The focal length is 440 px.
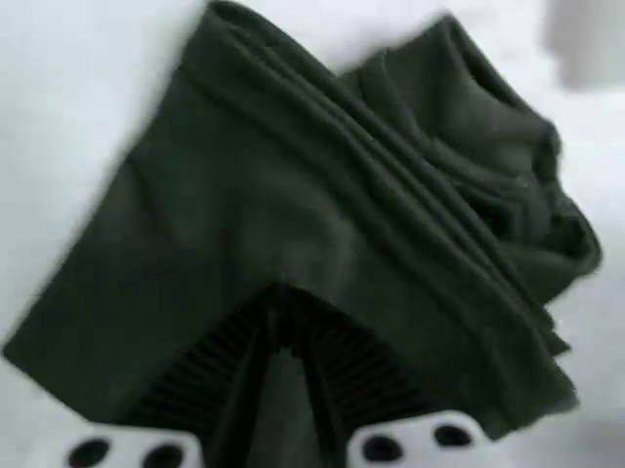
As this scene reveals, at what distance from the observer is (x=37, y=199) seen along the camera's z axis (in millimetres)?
180

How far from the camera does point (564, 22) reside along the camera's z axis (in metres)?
0.151

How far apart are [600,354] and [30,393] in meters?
0.255

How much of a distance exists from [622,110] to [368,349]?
0.134m

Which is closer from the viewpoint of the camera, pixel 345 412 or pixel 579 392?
pixel 345 412

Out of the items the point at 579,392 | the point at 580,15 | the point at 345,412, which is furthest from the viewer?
the point at 579,392

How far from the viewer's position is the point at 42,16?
15.8 cm

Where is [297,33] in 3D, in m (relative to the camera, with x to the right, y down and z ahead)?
(-0.005, -0.071, 0.156)

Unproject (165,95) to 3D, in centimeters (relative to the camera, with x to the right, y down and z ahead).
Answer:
(-5.4, -5.2, 16.3)

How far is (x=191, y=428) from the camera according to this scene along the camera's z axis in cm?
8.0

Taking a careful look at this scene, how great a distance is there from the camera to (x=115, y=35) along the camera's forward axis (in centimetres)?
16.0

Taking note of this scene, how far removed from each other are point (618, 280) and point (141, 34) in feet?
0.681

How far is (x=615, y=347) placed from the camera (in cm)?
19.0

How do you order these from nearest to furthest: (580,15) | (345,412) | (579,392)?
(345,412)
(580,15)
(579,392)

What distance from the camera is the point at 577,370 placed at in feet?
0.636

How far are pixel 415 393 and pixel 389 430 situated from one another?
0.048 feet

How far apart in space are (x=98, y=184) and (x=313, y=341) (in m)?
0.121

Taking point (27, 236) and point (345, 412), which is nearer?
point (345, 412)

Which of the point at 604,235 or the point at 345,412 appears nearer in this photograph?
the point at 345,412

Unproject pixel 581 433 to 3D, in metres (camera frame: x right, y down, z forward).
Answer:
(0.126, 0.093, 0.205)

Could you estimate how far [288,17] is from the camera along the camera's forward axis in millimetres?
155

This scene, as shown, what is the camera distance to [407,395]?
0.288 feet

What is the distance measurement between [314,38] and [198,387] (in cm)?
12.3
